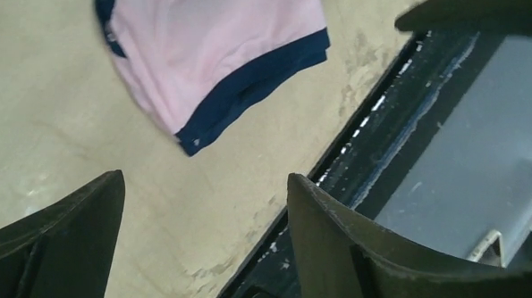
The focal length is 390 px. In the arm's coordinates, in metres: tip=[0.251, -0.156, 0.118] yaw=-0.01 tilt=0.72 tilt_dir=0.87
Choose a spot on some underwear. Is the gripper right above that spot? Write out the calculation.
Underwear: at (209, 12)
Spot straight below the gripper: (125, 107)
Error right in the picture ≈ 0.058 m
Error up in the picture ≈ 0.057 m
Picture right, in the arm's axes = (cos(yaw), sin(yaw)) = (cos(-0.01), sin(-0.01)) = (1.000, -0.010)
Picture up, in the arm's axes = (-sin(yaw), cos(yaw)) = (0.010, 1.000)
Move = error right × picture right + error up × picture up = 0.058 × (1.000, -0.010) + 0.057 × (0.010, 1.000) = (0.059, 0.056) m
Target = tip + move = (0.251, -0.156) + (0.059, 0.056) = (0.310, -0.100) m
Distance to move = √(0.059² + 0.056²) = 0.081 m
Lined up (within 0.02 m)? 0.081 ≥ 0.02, so no
